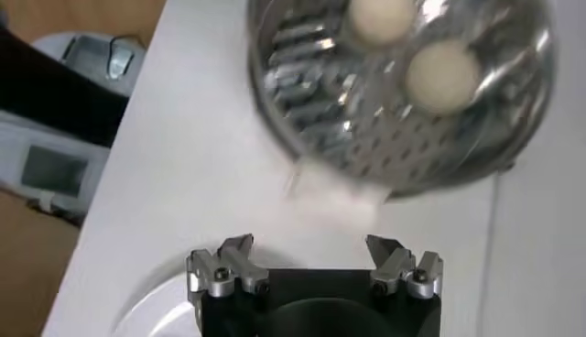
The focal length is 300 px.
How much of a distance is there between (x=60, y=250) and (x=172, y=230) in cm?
95.0

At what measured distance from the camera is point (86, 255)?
1.301 feet

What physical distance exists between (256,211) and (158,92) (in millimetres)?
228

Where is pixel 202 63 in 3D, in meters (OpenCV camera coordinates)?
(-0.142, -0.161, 0.454)

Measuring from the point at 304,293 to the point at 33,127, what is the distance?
1.086m

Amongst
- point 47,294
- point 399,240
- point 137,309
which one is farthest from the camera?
point 47,294

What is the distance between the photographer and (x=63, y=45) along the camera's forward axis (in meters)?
0.924

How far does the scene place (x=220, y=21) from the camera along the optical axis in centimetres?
46.7

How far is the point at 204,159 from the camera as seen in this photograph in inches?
17.01

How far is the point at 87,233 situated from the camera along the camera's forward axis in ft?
1.315

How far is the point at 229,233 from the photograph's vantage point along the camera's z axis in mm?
420

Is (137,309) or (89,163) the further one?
(89,163)

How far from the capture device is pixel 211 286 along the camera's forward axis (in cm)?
14.4

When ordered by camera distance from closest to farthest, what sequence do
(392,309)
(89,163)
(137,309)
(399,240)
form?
(392,309) < (137,309) < (399,240) < (89,163)

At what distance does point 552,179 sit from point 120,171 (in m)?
0.675

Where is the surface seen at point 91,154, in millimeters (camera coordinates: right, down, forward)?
(-608, -46, 881)

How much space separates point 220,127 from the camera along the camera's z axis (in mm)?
442

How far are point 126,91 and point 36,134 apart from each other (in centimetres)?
28.1

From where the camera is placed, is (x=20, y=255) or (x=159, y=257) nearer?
(x=159, y=257)

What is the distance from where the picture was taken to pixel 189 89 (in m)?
0.445

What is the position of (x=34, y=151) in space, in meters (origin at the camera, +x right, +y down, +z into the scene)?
(-0.767, -0.053, 0.870)

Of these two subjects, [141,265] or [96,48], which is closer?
[141,265]

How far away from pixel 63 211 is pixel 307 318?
996mm
